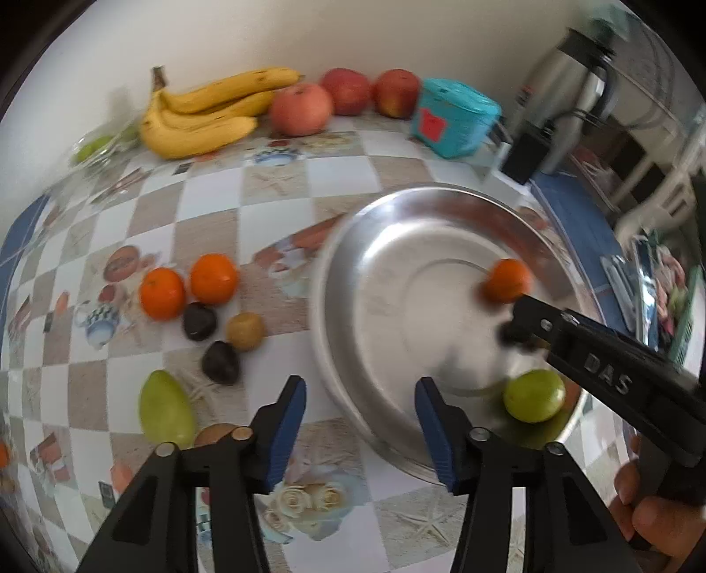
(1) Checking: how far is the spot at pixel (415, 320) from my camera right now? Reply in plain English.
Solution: In camera coordinates, the spot at pixel (415, 320) has a depth of 19.4 centimeters.
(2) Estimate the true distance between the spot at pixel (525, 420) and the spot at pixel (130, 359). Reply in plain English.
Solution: The spot at pixel (525, 420) and the spot at pixel (130, 359) sit about 29.7 centimeters from each other.
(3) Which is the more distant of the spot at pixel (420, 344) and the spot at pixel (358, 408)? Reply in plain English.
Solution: Out of the spot at pixel (420, 344) and the spot at pixel (358, 408), the one further from the camera is the spot at pixel (420, 344).
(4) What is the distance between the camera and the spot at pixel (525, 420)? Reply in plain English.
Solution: The camera is separated from the spot at pixel (525, 420) by 15.0 centimeters.
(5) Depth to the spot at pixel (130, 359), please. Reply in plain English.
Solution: The depth of the spot at pixel (130, 359) is 15.5 centimeters.
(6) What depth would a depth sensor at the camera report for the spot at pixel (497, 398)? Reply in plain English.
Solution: The distance from the camera to the spot at pixel (497, 398) is 17.7 centimeters.
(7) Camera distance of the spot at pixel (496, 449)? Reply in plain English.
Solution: The scene depth at the spot at pixel (496, 449) is 6.7 centimeters.
